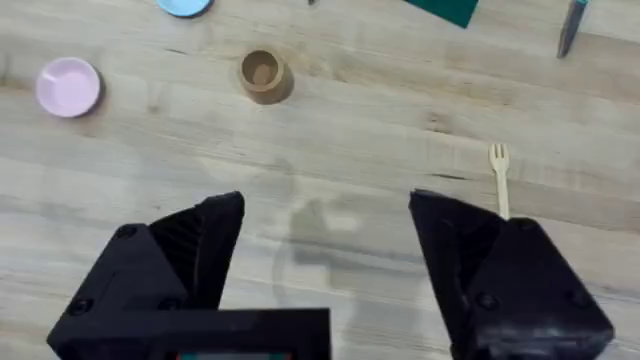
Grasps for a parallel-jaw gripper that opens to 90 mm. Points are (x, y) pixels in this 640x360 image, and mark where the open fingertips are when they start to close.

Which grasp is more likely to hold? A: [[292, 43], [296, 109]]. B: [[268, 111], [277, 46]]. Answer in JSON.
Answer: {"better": "B", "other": "slips"}

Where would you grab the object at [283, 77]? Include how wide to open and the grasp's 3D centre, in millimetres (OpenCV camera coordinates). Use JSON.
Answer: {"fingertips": [[234, 87], [295, 69]], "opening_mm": 81, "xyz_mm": [-75, -123, 466]}

